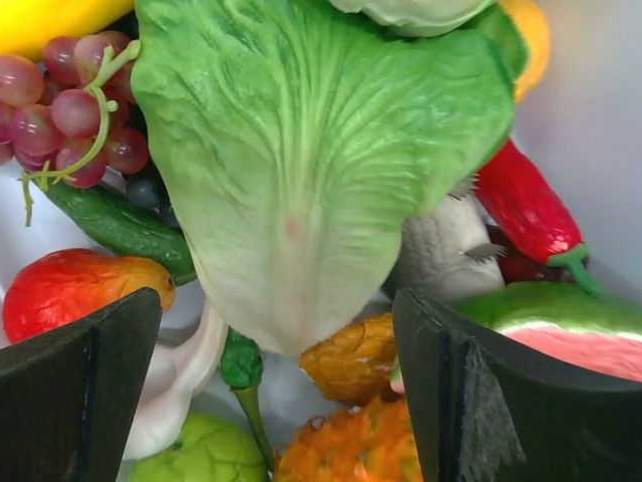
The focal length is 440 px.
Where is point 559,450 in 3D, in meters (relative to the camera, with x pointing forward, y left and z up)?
(0.062, -0.033, -0.029)

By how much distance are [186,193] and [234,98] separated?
39mm

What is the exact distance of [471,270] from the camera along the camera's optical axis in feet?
0.696

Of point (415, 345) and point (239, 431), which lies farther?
point (239, 431)

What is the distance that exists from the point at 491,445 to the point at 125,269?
0.523 feet

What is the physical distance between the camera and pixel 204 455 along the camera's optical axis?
0.193 metres

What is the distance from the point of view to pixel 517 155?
21.6 centimetres

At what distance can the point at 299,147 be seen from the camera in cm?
14.2

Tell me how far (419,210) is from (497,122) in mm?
38

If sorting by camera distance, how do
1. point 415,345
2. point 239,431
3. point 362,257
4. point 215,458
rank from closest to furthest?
point 415,345
point 362,257
point 215,458
point 239,431

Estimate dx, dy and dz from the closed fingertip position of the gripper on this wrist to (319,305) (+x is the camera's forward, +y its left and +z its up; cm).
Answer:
(2.6, -1.5, -0.7)

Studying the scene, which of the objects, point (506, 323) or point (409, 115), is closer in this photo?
point (409, 115)

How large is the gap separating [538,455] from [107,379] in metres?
0.093

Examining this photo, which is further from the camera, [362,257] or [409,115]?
[362,257]

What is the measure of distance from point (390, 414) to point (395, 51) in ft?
0.483

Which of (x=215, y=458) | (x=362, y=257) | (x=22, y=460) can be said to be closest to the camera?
(x=22, y=460)

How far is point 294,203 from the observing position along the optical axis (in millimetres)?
145

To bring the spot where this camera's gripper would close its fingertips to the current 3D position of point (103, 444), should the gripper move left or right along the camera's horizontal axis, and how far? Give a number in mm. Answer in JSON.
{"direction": "left", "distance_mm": 37}

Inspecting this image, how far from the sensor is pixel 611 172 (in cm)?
19.6

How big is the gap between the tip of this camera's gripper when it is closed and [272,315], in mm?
29

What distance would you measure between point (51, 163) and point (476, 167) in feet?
0.534

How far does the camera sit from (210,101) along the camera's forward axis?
142 mm

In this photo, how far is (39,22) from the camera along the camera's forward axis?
0.167 metres

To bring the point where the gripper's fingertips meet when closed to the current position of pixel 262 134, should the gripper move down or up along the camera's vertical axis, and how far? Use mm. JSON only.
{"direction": "up", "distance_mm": 54}

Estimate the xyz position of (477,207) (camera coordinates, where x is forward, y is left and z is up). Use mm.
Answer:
(222, -78, 17)

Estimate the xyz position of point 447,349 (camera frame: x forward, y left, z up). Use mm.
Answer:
(100, -29, -25)

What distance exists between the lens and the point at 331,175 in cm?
14.4
